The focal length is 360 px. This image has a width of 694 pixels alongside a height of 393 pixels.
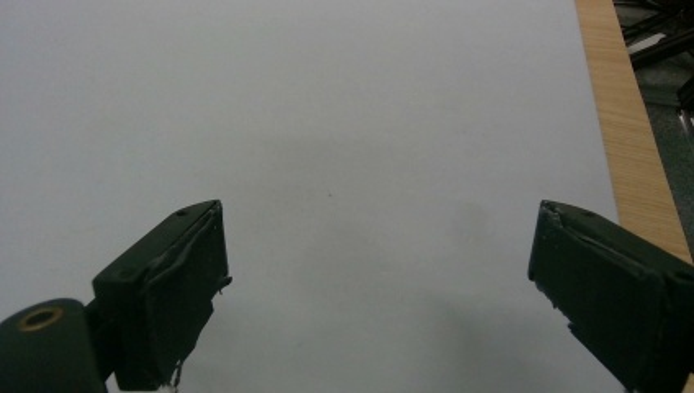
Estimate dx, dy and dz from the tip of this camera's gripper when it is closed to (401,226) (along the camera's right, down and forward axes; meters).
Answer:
(0.013, 0.006, 0.031)

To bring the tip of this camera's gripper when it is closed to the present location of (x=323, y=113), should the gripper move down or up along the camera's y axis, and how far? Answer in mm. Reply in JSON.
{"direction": "up", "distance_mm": 47}

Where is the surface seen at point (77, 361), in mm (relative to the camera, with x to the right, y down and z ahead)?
(-37, 23, 49)

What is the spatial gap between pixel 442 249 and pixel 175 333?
0.324 feet

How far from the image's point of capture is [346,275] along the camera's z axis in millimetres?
132

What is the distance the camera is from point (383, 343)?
0.391 feet

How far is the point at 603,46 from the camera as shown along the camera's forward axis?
237 millimetres

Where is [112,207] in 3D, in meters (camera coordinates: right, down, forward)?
(-0.097, 0.005, 0.147)

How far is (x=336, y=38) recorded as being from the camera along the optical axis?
208 millimetres

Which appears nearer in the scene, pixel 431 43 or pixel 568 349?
pixel 568 349

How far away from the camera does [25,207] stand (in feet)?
0.481

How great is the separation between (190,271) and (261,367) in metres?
0.057

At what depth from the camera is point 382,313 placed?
12.5 centimetres

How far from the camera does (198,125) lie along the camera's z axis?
17.1 centimetres

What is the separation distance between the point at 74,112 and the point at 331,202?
0.139 m

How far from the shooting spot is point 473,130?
0.562 feet

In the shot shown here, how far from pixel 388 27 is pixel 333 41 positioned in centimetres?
3.7

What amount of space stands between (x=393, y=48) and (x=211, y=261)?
6.59 inches

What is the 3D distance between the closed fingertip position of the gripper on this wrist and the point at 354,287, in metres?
0.032

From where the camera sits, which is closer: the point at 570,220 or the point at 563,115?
the point at 570,220

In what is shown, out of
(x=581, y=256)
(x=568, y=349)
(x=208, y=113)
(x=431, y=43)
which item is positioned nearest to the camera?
(x=581, y=256)

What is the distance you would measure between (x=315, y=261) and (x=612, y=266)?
3.64 inches

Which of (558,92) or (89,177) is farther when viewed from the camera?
(558,92)

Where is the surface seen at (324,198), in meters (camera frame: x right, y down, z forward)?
(-0.009, 0.001, 0.149)

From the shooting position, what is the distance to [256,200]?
0.149m

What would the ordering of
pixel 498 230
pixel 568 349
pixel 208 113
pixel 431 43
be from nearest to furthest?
pixel 568 349 → pixel 498 230 → pixel 208 113 → pixel 431 43

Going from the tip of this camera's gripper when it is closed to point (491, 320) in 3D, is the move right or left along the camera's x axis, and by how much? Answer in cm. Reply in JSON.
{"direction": "right", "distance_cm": 4.2}
